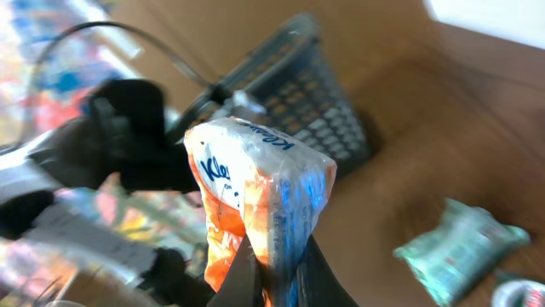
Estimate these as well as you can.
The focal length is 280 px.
- which one is more distant point (303, 112) or point (105, 89)
- Point (303, 112)
- Point (111, 66): more than 0.5 m from the lens or not? Return a boolean.
- True
- What's the camera depth reading for point (362, 199)? A rough figure will do.
- About 0.51 m
